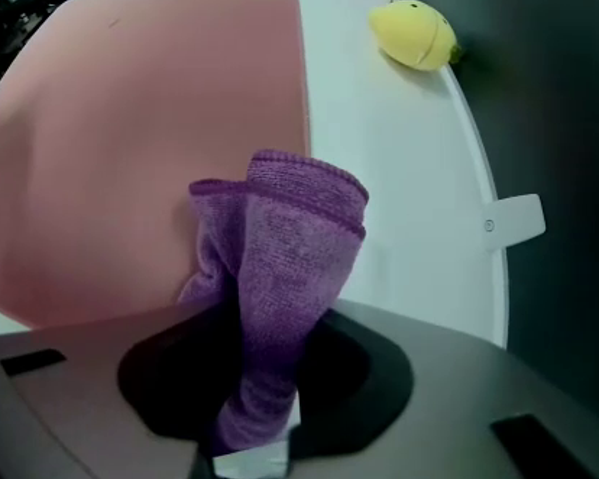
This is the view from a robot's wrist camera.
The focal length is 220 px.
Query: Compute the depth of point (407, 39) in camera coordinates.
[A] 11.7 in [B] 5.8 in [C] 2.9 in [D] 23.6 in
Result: B
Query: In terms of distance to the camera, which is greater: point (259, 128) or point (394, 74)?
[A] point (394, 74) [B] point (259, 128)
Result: A
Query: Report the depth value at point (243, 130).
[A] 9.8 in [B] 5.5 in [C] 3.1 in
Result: B
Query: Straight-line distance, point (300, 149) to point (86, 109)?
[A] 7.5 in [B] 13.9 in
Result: A
